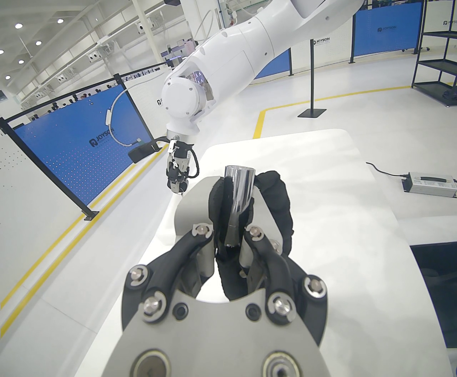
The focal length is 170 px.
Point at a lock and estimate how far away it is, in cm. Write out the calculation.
Location: (239, 200)
Endpoints: (230, 246), (240, 166)
Size in pixels = √((240 - 230)² + (246 - 166)²) = 81 px
Real size ≈ 5.1 cm
Distance = focal length × real size / size in pixels = 170 × 5.1 / 81 = 10.7 cm
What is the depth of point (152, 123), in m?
2.899
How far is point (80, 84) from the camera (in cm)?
443.3
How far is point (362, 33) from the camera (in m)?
3.356
